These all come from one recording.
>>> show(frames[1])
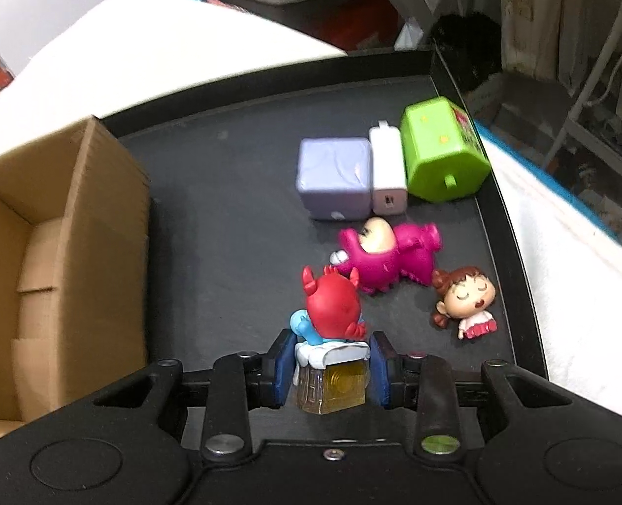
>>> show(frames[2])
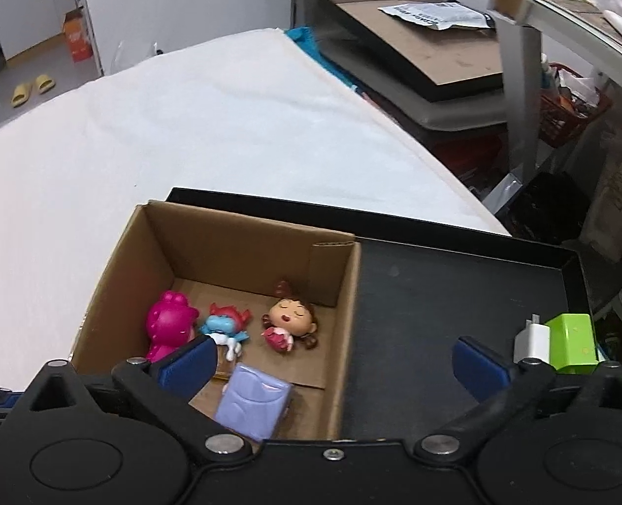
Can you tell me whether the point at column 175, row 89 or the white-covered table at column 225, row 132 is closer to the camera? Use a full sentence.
In the comparison between the point at column 175, row 89 and the white-covered table at column 225, row 132, the closer to the camera is the white-covered table at column 225, row 132.
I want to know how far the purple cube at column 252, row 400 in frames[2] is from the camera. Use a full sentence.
Seen from the camera, the purple cube at column 252, row 400 in frames[2] lies at a depth of 21.4 cm.
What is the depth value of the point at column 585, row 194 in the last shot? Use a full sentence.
The distance between the lens and the point at column 585, row 194 in the last shot is 65.3 cm.
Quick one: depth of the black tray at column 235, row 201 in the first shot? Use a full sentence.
The black tray at column 235, row 201 in the first shot has a depth from the camera of 26.5 cm.
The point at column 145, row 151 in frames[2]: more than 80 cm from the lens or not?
no
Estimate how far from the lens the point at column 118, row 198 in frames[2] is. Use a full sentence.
Seen from the camera, the point at column 118, row 198 in frames[2] lies at a depth of 37.5 cm.
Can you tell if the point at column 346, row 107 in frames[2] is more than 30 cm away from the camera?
yes
